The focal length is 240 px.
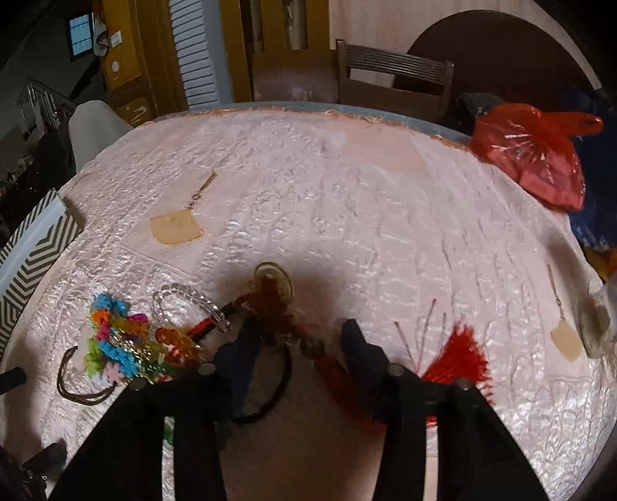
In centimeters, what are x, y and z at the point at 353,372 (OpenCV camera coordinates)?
(2.4, 4.7, 9.3)

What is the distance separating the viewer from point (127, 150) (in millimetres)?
355

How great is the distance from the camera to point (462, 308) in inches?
5.08

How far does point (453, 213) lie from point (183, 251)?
0.241m

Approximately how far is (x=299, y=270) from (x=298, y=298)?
2.1 centimetres

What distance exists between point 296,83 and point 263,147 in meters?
0.667

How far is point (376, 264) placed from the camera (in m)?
0.155

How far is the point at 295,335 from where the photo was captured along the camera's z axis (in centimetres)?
12.3

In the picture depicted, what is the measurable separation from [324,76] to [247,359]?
891 millimetres

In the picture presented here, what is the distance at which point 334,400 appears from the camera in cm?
10.4

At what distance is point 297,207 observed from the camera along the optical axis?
0.194 m

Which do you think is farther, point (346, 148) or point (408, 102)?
point (408, 102)

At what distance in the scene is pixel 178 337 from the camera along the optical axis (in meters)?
0.114

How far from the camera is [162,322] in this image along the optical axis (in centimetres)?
13.3

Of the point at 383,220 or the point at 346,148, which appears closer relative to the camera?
the point at 383,220

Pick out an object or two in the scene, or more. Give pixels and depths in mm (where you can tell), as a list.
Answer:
- red plastic bag (536,154)
- red tassel ornament (459,358): 109 mm

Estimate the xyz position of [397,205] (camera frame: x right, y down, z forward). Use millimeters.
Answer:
(89, -52, 193)

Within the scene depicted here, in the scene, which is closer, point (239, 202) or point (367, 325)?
point (367, 325)
